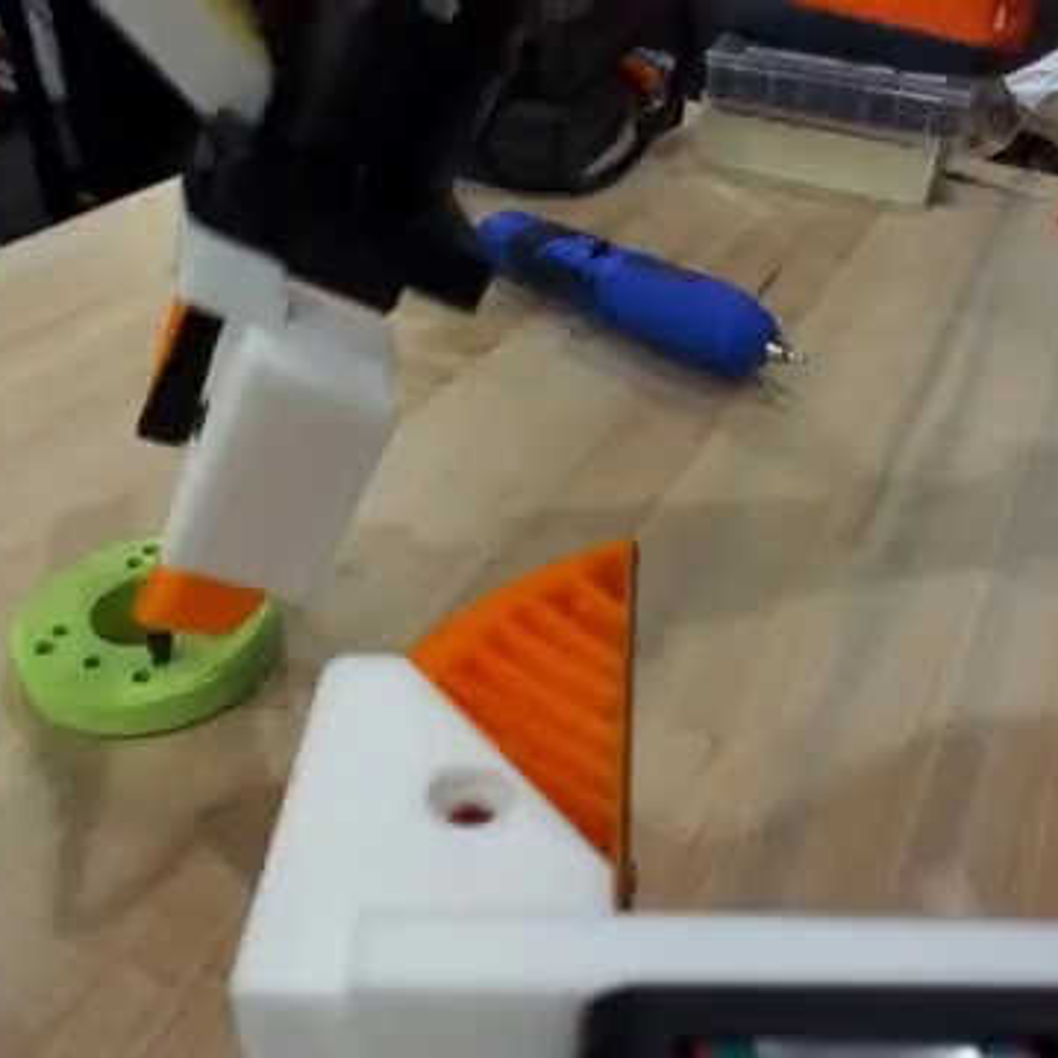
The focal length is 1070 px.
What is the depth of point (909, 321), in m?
0.655
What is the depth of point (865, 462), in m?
0.526
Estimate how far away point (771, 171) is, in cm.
83.8
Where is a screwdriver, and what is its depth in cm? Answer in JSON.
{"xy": [686, 312], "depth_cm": 56.8}
